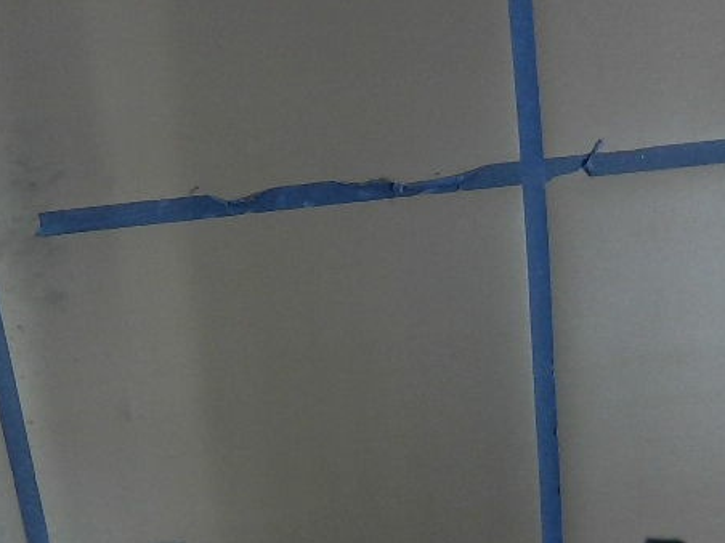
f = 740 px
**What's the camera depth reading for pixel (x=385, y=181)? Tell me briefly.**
About 0.315 m from the camera.

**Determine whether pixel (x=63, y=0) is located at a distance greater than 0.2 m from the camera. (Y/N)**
Y.

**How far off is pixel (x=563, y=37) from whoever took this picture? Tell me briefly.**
The depth is 0.306 m.

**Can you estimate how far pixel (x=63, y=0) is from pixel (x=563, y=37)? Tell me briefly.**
It's about 0.202 m.

